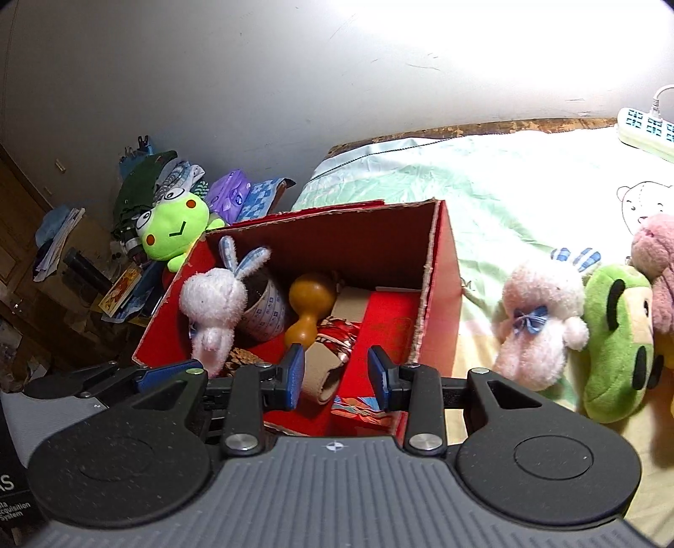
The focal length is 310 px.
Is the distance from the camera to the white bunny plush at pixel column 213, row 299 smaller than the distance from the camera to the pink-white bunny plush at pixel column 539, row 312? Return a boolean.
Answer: False
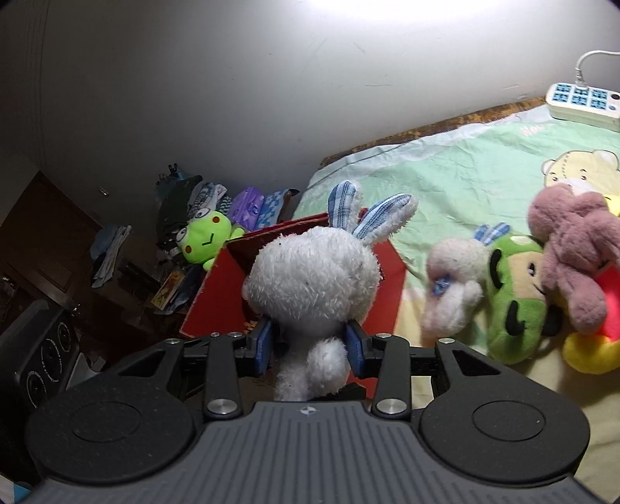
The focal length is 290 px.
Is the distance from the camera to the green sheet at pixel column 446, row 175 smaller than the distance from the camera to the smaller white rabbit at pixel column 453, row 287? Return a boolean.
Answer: False
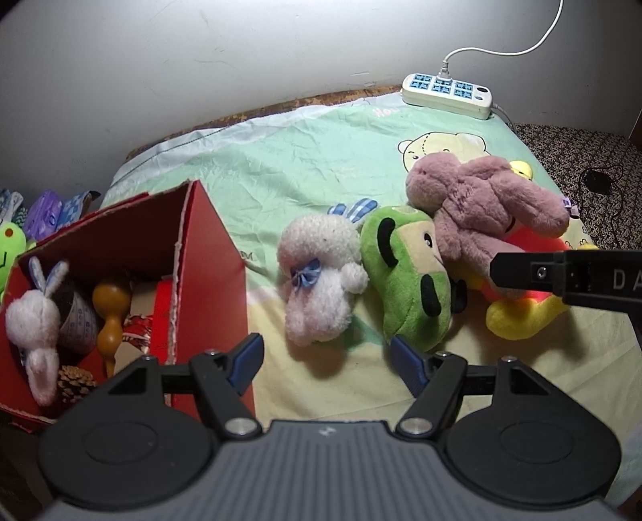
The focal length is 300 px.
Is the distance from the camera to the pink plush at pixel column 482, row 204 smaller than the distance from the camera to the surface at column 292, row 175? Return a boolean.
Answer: True
